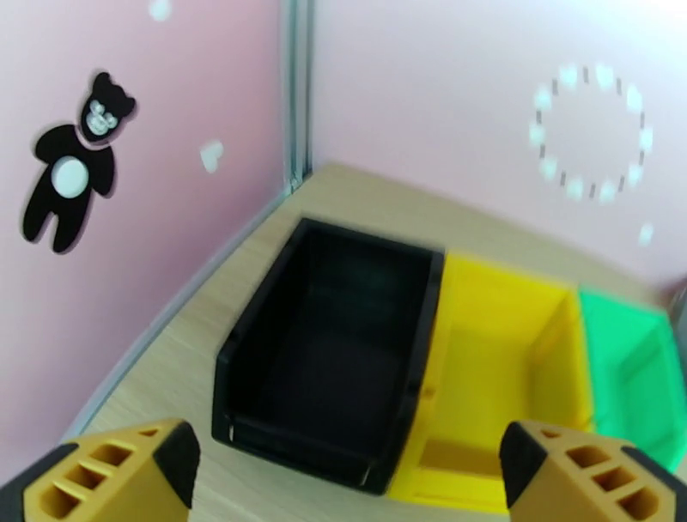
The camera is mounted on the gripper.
(1) how much further forward from fingertips to the yellow bin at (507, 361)
(A) 0.291 metres
(B) 0.163 metres
Solution: (B) 0.163 metres
(2) How far to the side of the end effector does the yellow bin lie?
(A) right: 0.144 metres
(B) left: 0.144 metres
Solution: (A) right: 0.144 metres
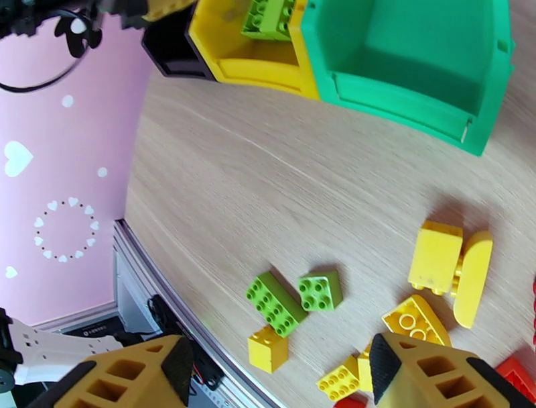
(3) how much further forward from fingertips to the yellow bin at (276, 72)
(A) 0.119 metres
(B) 0.242 metres
(C) 0.084 metres
(D) 0.170 metres
Solution: (D) 0.170 metres
(4) How far to the side of the end effector does the yellow bin at (276, 72) lie?
Solution: left: 0.003 metres
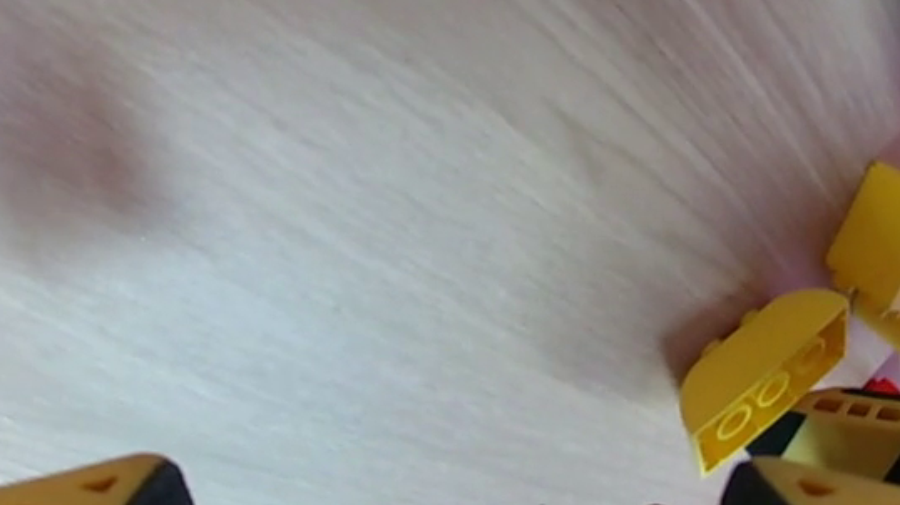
(5) how much further forward from fingertips to the yellow lego at (753, 375)
(A) 0.141 metres
(B) 0.072 metres
Solution: (B) 0.072 metres
(6) How far to the side of the end effector does the yellow lego at (753, 375) lie?
(A) left: 0.084 metres
(B) right: 0.084 metres
Solution: (B) right: 0.084 metres
